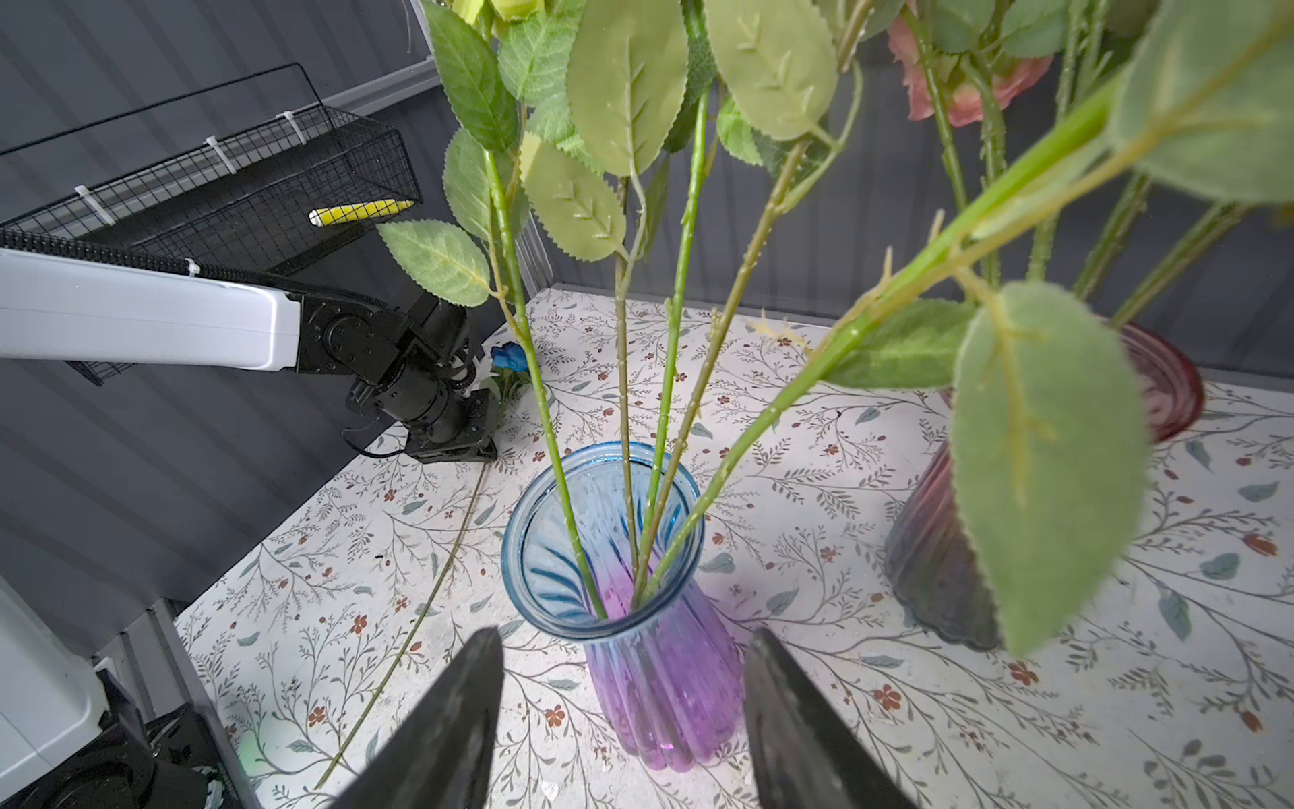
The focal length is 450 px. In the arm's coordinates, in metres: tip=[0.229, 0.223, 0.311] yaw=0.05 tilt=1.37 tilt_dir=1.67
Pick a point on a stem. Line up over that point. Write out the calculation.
Stem: pixel (492, 170)
Where the gripper would land: below the image
Error right in the image ≈ -0.042 m
Error up in the image ≈ 0.169 m
Image right, in the arm's axes = (cos(yaw), sin(yaw)) = (cos(0.05), sin(0.05)) = (0.999, 0.050)
Image up, in the arm's axes = (-sin(yaw), cos(yaw)) = (-0.050, 0.999)
Move = error right · image right + error up · image up = -0.042 · (0.999, 0.050) + 0.169 · (-0.050, 0.999) = (-0.050, 0.167) m
Goal = tip + move = (0.229, 0.223) + (-0.050, 0.167) = (0.179, 0.390) m
Distance to move = √((-0.050)² + 0.167²) = 0.174 m
Already lined up (within 0.02 m)? 0.174 ≥ 0.02, so no
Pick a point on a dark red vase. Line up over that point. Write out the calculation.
Dark red vase: pixel (932, 571)
Where the gripper would land: below the image
Error right in the image ≈ 0.160 m
Error up in the image ≈ 0.122 m
Image right, in the arm's axes = (cos(yaw), sin(yaw)) = (cos(0.05), sin(0.05)) = (0.999, 0.050)
Image up, in the arm's axes = (-sin(yaw), cos(yaw)) = (-0.050, 0.999)
Move = error right · image right + error up · image up = 0.160 · (0.999, 0.050) + 0.122 · (-0.050, 0.999) = (0.154, 0.130) m
Goal = tip + move = (0.229, 0.223) + (0.154, 0.130) = (0.383, 0.353) m
Distance to move = √(0.154² + 0.130²) = 0.202 m
Already lined up (within 0.02 m)? 0.202 ≥ 0.02, so no
